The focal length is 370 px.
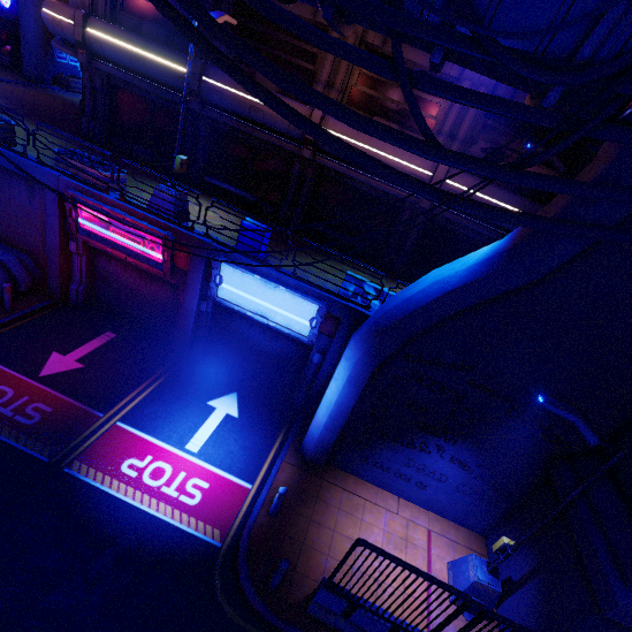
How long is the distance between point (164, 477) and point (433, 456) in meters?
7.50

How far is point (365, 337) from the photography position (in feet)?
30.9

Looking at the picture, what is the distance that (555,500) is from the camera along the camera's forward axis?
9084 mm

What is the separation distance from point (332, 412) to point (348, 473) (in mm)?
2649

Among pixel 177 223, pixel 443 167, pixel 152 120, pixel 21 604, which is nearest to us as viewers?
pixel 21 604

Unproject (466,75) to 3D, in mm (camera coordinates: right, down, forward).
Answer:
(5273, -8352, 12980)

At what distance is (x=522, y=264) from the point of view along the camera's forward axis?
7.55 metres

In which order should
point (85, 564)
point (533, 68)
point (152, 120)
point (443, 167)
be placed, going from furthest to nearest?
point (152, 120), point (443, 167), point (85, 564), point (533, 68)

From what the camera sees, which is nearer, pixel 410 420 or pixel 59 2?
pixel 410 420

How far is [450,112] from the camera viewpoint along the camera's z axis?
1357cm

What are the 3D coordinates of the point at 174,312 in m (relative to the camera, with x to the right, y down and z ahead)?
(-5.32, -0.10, 14.08)

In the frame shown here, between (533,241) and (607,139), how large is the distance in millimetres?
3312

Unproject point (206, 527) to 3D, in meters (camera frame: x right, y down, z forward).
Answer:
(-2.71, 5.28, 9.06)

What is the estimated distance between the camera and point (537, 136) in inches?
531

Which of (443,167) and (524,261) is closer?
(524,261)

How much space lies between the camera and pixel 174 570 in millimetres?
8087

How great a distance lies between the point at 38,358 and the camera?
465 inches

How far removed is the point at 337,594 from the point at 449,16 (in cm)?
957

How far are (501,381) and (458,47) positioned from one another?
7.35 metres

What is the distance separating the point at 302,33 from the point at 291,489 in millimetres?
10314

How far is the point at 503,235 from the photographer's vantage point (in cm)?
1421

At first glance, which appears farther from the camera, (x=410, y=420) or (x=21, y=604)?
(x=410, y=420)

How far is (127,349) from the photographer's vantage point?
44.0ft
